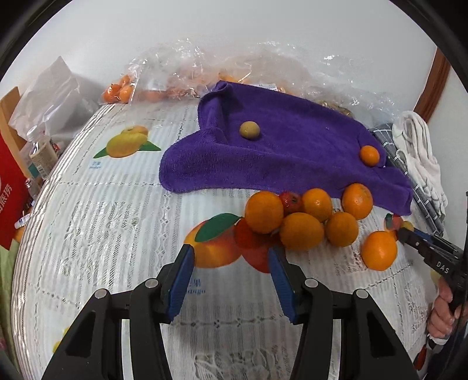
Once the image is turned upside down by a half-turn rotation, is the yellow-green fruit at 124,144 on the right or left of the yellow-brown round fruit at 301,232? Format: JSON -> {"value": "right"}
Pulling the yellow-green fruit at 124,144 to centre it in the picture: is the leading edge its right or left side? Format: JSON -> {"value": "right"}
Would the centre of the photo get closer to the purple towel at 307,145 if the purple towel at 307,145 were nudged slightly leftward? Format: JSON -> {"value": "yes"}
